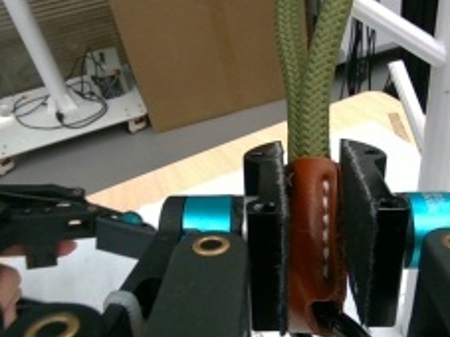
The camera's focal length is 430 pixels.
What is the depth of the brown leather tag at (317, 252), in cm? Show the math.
True size ≈ 4.2 cm
Opposite edges: (317, 159), (317, 334)
Apparent size = 334 - 159 = 175 px
Distance = focal length × true size / apparent size = 430 × 4.2 / 175 = 10.3 cm
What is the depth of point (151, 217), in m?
0.41
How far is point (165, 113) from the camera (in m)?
1.82
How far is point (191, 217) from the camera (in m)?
0.09
